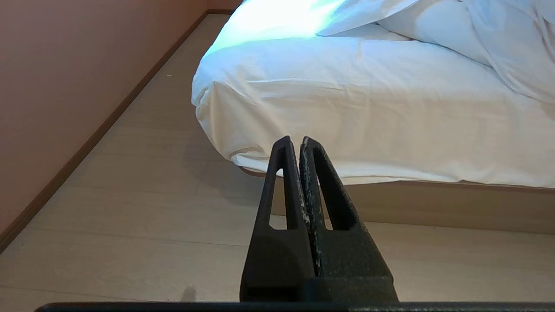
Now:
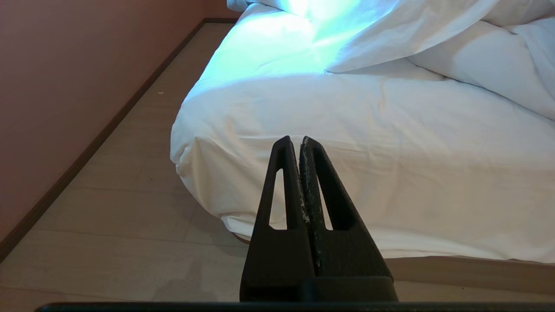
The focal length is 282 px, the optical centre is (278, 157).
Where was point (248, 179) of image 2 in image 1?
[253, 116]
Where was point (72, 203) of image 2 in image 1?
[95, 166]
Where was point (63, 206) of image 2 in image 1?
[87, 168]
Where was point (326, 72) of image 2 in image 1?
[316, 35]
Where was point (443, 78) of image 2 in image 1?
[409, 39]
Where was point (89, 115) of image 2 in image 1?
[107, 91]
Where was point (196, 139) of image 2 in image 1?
[214, 83]
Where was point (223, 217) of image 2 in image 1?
[232, 157]
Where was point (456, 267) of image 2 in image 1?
[427, 206]
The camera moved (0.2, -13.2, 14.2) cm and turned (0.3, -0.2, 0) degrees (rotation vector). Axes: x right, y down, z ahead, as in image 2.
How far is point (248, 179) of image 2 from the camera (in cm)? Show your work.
Same point in image 1: (253, 116)
Lens distortion: small
With the camera's turn undone = (253, 116) rotated by (-0.3, 0.2, 0) degrees = (254, 118)
Parallax in y = 118 − 179 = -61 px
Pixels from centre = 118 − 157 = -39 px
Depth = (focal length × move down − pixels from centre × move ahead) ÷ parallax = (282 × (-13.2) − (-39) × 14.2) ÷ (-61) = (-3722.4 − (-553.8)) ÷ (-61) = -3168.6 ÷ (-61) = 51.9 cm
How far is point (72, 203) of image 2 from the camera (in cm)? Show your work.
Same point in image 1: (95, 166)
Lens distortion: small
With the camera's turn undone = (95, 166) rotated by (-0.3, 0.2, 0) degrees = (96, 167)
Parallax in y = 167 − 203 = -36 px
Pixels from centre = 167 − 157 = 10 px
Depth = (focal length × move down − pixels from centre × move ahead) ÷ parallax = (282 × (-13.2) − 10 × 14.2) ÷ (-36) = (-3722.4 − 142) ÷ (-36) = -3864.4 ÷ (-36) = 107.3 cm
